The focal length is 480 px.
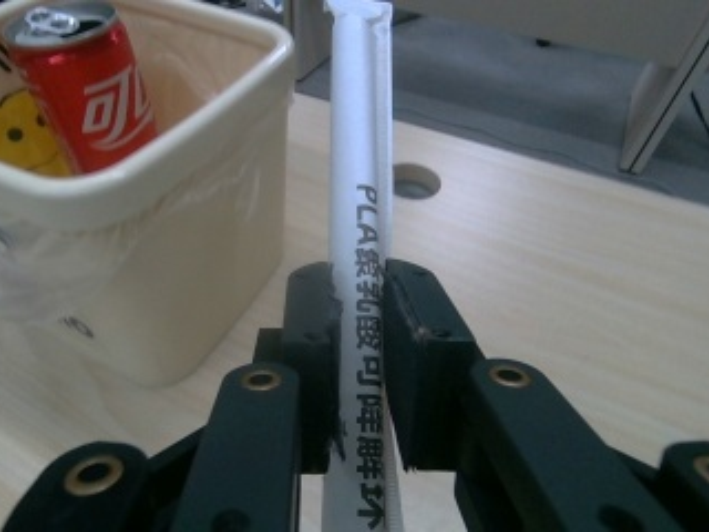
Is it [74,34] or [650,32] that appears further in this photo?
[650,32]

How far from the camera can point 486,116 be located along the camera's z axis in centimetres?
171.5

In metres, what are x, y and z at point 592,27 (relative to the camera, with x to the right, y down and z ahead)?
(0.627, -0.632, 1.329)

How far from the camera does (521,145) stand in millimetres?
1612

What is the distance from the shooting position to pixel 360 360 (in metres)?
0.09

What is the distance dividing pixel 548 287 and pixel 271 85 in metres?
0.23

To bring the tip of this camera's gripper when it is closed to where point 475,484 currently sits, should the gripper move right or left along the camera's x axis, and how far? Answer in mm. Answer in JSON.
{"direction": "right", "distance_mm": 19}

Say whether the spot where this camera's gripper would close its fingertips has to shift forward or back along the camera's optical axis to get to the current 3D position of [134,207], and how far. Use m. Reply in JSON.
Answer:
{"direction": "forward", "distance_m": 0.052}

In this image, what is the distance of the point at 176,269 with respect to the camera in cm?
21.3

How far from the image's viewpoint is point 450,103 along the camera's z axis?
176.2cm

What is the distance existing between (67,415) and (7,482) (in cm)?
3.9

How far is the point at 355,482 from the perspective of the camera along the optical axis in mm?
81

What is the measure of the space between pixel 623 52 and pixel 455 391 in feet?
5.15

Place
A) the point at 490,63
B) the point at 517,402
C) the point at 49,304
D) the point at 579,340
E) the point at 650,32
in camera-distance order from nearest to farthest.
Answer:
1. the point at 517,402
2. the point at 49,304
3. the point at 579,340
4. the point at 650,32
5. the point at 490,63

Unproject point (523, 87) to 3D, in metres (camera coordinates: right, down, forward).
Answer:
(0.634, -0.673, 1.873)

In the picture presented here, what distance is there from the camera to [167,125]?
309 mm

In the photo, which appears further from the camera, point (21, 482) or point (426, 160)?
point (426, 160)

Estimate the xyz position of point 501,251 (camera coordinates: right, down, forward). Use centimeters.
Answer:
(10.5, -1.0, 35.7)

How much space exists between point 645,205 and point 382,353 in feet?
1.29

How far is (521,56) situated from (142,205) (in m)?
2.19

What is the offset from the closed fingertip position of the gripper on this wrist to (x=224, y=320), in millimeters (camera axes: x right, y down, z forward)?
(-75, 25, 165)

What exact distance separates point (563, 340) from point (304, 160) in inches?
9.56

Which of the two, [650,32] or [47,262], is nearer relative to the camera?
[47,262]

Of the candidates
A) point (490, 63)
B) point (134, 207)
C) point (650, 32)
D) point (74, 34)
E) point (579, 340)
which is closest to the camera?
point (134, 207)

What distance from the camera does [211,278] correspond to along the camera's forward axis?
0.24 metres

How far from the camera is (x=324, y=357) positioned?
0.247 ft

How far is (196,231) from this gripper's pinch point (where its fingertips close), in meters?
0.12
